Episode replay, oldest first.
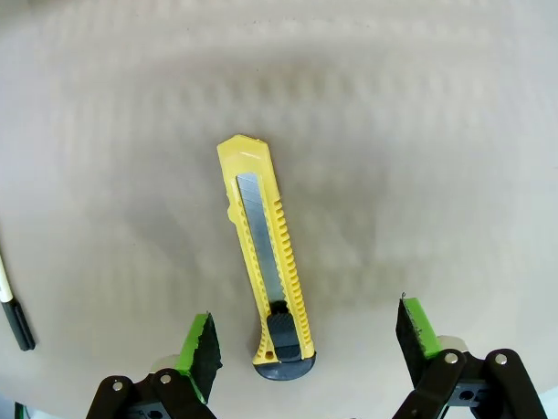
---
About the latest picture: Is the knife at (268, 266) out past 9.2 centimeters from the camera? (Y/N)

Y

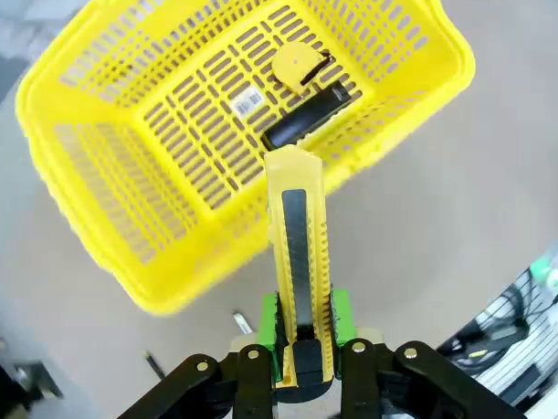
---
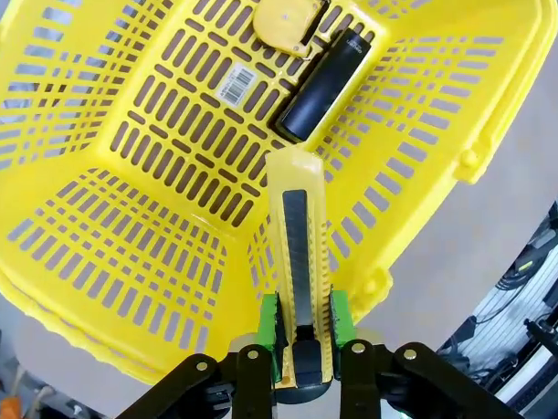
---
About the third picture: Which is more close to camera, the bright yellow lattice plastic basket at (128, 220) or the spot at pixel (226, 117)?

The bright yellow lattice plastic basket at (128, 220)

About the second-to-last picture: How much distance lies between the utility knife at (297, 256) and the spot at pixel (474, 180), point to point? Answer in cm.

40.7 centimeters

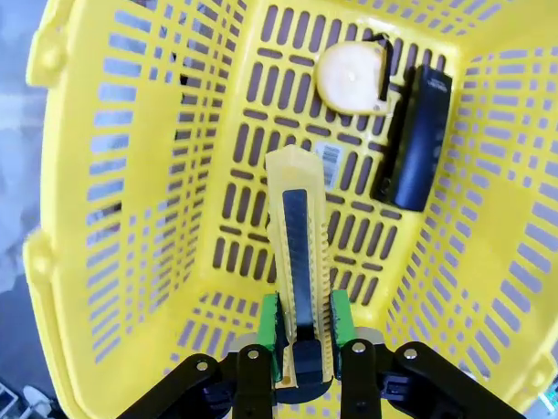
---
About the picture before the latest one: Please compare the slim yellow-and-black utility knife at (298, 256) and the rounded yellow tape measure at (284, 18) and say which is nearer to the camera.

The slim yellow-and-black utility knife

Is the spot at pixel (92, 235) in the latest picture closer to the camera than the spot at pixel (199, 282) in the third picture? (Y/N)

Y

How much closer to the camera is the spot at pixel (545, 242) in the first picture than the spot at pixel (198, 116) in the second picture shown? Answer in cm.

25.4 centimeters

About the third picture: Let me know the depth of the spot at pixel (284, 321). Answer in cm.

13.7 centimeters

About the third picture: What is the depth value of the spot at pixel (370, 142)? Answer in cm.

24.0 centimeters

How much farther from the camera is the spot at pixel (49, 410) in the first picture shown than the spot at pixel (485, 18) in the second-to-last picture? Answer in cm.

6.8 centimeters

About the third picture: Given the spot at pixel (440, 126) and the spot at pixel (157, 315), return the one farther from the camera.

The spot at pixel (157, 315)

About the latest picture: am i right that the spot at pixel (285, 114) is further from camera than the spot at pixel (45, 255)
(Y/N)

Y

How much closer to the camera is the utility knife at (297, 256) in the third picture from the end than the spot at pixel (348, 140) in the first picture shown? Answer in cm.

2.6 centimeters

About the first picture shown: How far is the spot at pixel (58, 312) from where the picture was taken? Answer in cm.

19.2 centimeters

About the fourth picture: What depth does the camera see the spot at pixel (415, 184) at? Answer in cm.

23.7 centimeters

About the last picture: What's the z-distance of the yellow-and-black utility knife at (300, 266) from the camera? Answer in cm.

12.6 centimeters

